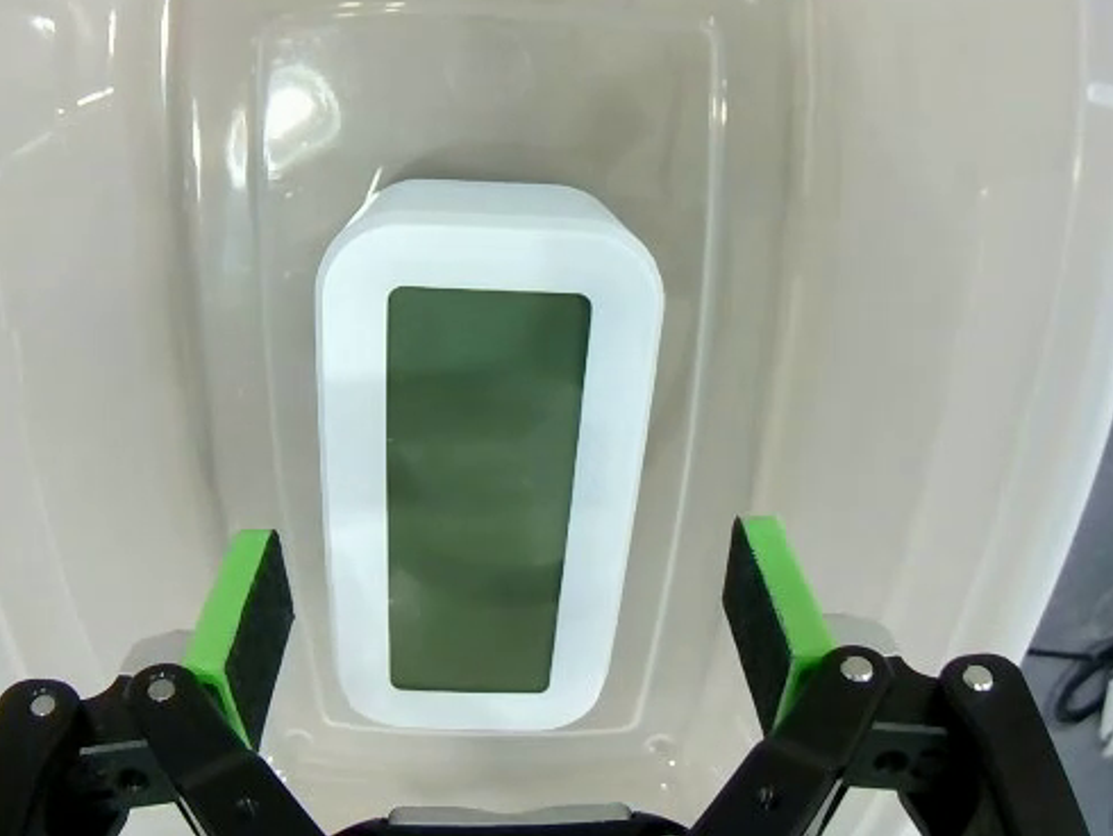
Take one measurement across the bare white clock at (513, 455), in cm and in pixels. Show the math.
True span ~ 6.7 cm
Opposite edges: (324, 452), (642, 458)
Span in the image = sqrt((642 - 324)**2 + (458 - 452)**2) = 318 px
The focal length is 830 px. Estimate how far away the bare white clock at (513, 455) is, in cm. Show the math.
Distance = focal length * true span / span in the image = 830 * 6.7 / 318 = 17.5 cm
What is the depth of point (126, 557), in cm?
24.0
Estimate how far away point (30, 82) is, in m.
0.17
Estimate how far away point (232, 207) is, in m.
0.20
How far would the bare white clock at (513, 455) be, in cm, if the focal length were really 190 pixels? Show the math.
Distance = focal length * true span / span in the image = 190 * 6.7 / 318 = 4.0 cm
